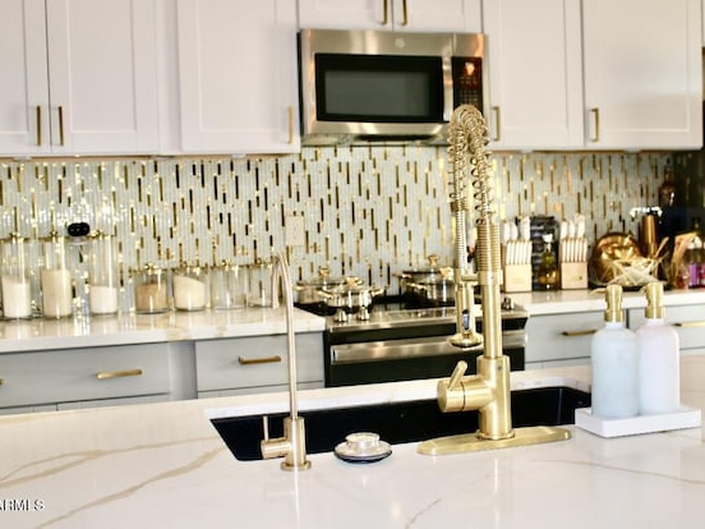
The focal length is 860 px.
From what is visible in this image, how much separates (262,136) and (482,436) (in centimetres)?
205

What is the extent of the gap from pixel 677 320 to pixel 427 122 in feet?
4.12

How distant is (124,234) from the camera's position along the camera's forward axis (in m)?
3.39

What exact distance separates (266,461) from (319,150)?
8.06ft

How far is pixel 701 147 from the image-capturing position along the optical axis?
3740 mm

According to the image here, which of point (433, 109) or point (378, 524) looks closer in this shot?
point (378, 524)

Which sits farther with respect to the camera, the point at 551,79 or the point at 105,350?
the point at 551,79

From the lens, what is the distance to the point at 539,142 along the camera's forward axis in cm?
345

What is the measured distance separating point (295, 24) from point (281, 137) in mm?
421

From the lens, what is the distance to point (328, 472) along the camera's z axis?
1.19 metres

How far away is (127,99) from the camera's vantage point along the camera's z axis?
9.99ft

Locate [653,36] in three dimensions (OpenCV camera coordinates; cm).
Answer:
(126, -96, 358)

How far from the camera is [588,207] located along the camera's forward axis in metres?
3.94

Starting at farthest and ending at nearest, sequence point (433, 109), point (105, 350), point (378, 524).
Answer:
point (433, 109) > point (105, 350) > point (378, 524)

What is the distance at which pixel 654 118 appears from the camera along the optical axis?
3596 millimetres

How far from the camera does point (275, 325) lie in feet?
9.33

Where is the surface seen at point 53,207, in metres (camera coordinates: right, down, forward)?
(-1.16, -0.22, 3.32)

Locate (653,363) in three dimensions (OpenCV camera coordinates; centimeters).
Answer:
(48, 16, 135)

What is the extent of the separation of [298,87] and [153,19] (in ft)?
1.85

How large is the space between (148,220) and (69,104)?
588mm

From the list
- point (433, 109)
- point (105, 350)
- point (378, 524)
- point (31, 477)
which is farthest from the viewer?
point (433, 109)

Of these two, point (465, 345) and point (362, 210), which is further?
point (362, 210)

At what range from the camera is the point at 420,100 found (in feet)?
10.8
